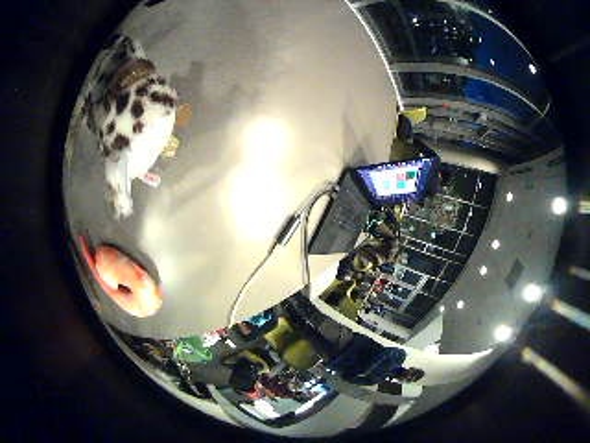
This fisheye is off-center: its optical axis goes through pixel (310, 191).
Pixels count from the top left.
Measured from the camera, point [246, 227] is 20.3 centimetres away.
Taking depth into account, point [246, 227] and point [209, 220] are 6.1 centimetres apart.
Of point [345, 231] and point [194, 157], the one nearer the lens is point [194, 157].
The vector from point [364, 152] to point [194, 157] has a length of 47.0 centimetres.
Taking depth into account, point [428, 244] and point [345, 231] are 602.2 centimetres apart.
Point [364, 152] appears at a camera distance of 46.2 centimetres.
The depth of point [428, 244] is 403.1 centimetres.
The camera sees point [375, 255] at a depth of 126.4 centimetres.
